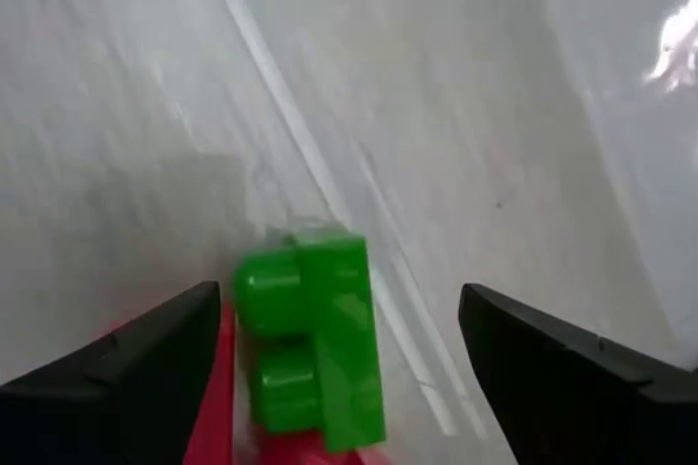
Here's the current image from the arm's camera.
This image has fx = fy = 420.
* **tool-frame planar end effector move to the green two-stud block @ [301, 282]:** left: 11 millimetres, up: 1 millimetre
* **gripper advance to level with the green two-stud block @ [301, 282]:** 10 millimetres
